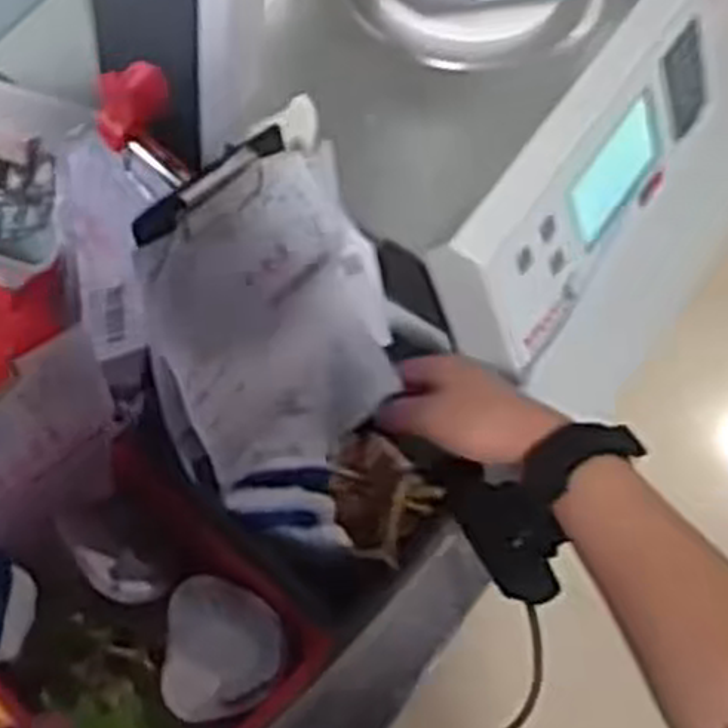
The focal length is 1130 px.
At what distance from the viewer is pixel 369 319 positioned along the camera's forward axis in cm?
73.4

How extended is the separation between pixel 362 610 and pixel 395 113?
1.275ft

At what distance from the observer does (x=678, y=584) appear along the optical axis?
54.7 centimetres

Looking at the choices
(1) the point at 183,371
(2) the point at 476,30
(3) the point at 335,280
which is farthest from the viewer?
(2) the point at 476,30

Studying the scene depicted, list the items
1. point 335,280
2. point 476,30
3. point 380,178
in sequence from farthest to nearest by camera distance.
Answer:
point 380,178 → point 476,30 → point 335,280

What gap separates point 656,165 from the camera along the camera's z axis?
94.1 centimetres

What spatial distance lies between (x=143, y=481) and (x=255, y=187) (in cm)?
19.0

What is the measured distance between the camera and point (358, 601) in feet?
2.16

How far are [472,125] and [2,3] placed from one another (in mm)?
525

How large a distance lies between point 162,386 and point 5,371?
3.81 inches

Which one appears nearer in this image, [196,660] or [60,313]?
[196,660]

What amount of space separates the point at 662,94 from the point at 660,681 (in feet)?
1.71

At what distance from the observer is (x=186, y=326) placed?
1.985ft

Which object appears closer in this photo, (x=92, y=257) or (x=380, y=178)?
(x=92, y=257)

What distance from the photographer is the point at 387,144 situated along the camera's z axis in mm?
877

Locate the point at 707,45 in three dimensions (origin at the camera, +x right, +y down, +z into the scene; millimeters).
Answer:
(266, -253, 956)

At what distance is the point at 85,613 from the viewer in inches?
25.01

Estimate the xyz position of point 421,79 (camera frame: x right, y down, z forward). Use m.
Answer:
(0.040, -0.211, 0.858)

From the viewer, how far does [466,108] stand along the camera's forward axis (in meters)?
0.87

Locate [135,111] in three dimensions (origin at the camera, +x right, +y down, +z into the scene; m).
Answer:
(-0.141, -0.156, 0.687)

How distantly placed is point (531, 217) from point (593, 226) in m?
0.10

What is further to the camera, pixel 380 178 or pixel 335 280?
pixel 380 178

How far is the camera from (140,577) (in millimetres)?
641
